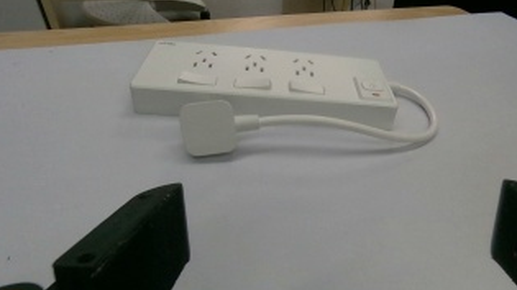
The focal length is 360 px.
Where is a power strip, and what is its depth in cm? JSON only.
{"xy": [271, 82], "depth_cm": 29.4}
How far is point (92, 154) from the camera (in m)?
0.24
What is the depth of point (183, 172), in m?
0.24
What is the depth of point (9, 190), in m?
0.21
